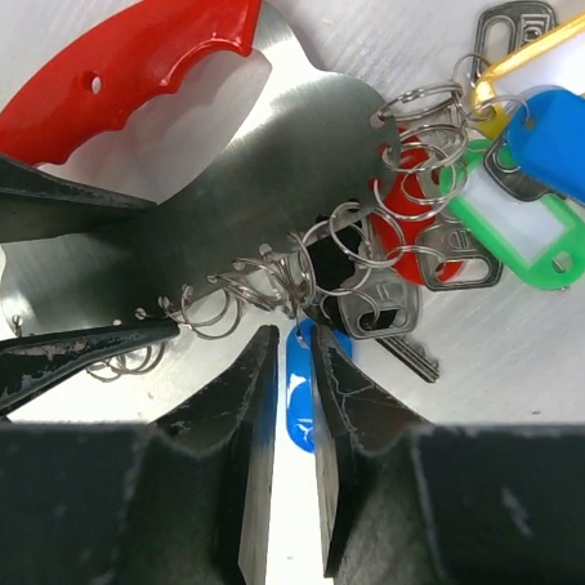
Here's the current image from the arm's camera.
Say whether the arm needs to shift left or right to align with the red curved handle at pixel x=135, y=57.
left
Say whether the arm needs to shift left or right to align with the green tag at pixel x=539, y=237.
right
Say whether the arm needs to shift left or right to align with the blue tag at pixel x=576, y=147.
right
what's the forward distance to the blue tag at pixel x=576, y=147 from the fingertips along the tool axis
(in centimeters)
2.3
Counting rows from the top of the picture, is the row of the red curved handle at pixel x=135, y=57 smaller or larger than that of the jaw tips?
smaller
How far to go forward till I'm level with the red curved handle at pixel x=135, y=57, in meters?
0.060
